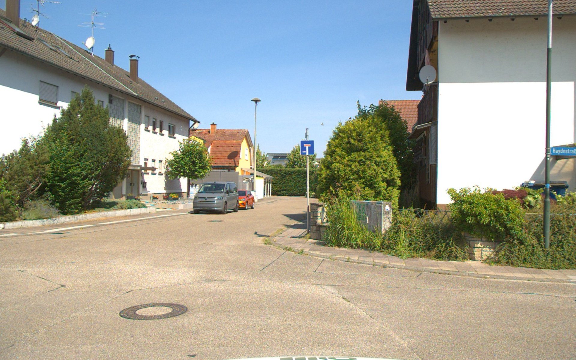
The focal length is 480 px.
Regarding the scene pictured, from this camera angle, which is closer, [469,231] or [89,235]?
[469,231]

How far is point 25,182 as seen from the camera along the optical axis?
17023 millimetres

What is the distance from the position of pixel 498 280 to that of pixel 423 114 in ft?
42.6

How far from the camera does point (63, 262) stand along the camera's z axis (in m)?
9.39

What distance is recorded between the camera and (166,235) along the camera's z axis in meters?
14.7

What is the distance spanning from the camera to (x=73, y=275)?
808 centimetres

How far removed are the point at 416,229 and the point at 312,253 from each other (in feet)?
7.95

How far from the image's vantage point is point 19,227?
1620cm

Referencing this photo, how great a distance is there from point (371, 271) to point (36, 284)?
5.47 metres

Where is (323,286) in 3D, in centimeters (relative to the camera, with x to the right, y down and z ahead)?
(48, 163, 761)

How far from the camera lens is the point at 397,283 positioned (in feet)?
25.6

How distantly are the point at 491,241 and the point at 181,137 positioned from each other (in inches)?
1305

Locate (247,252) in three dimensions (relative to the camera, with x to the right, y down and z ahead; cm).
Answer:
(-107, 167, 1131)

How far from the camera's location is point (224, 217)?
2535 cm

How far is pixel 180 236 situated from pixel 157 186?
842 inches

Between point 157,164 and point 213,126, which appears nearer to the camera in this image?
point 157,164

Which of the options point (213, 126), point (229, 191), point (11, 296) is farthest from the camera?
point (213, 126)

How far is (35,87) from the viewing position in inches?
845

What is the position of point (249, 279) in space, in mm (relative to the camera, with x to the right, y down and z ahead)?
(-725, 1624, 8050)

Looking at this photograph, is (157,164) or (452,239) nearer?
(452,239)

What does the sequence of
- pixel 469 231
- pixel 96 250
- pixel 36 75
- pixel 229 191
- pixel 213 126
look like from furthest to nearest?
pixel 213 126, pixel 229 191, pixel 36 75, pixel 96 250, pixel 469 231

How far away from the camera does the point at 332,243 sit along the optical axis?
12.3 metres

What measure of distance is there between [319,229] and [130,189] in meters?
20.7
